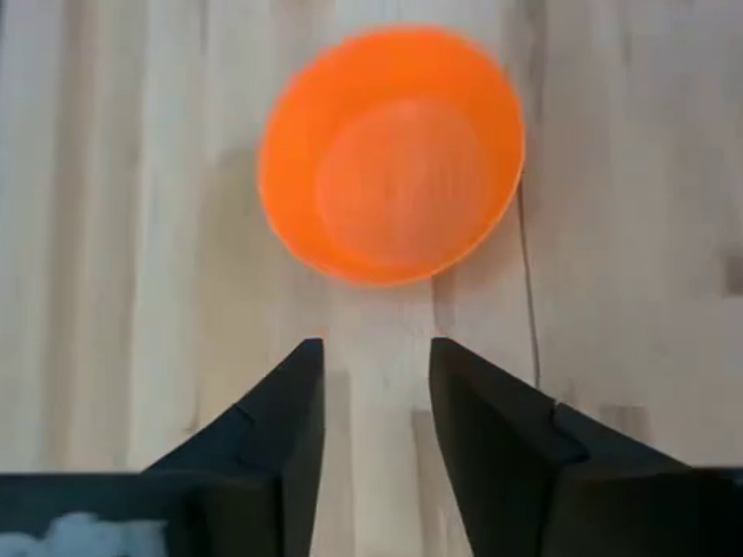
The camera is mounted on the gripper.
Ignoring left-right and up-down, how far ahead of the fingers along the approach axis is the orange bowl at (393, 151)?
7.1 inches
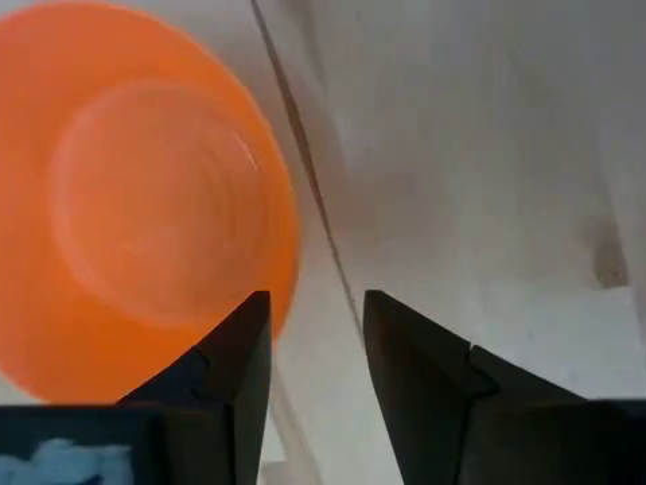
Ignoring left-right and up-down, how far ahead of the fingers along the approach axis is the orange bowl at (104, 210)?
2.5 inches
